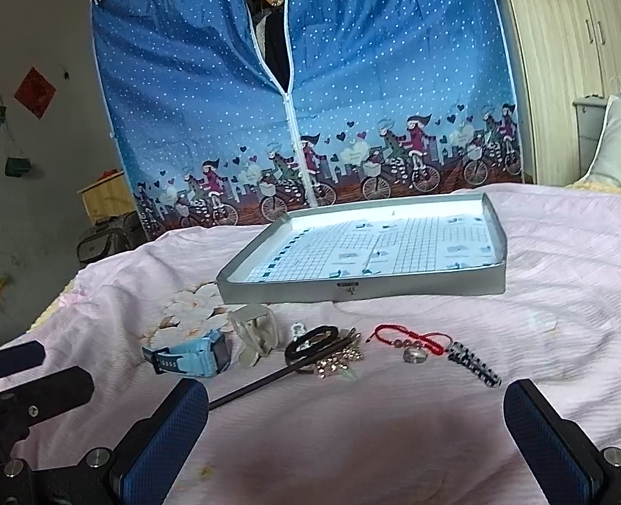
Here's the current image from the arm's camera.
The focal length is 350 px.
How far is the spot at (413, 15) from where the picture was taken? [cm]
Roughly 92.5 cm
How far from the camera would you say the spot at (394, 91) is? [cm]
Roughly 102.8 cm
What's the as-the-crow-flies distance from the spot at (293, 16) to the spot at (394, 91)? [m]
Roughly 0.436 m
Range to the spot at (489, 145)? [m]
Roughly 1.069 m
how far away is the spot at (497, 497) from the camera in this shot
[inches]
Roughly 5.2 in
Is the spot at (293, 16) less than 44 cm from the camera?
No
